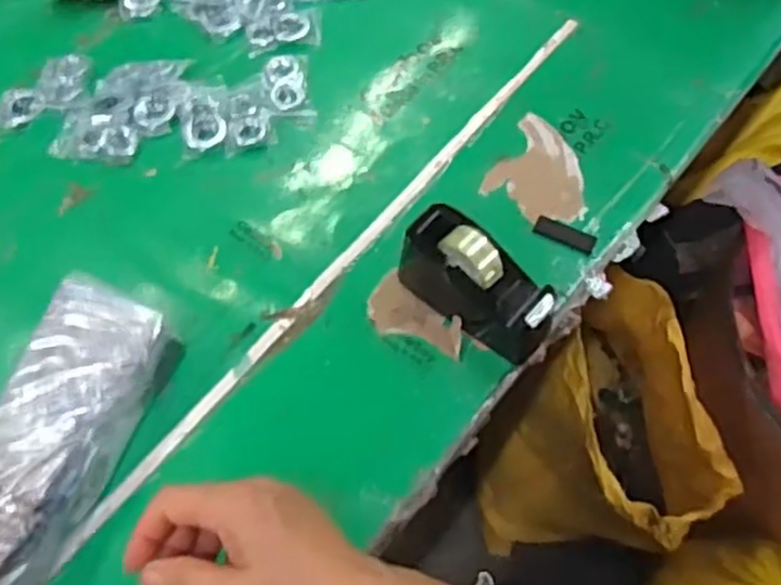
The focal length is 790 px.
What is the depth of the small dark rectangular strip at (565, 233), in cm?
61.2
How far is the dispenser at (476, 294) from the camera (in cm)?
55.5
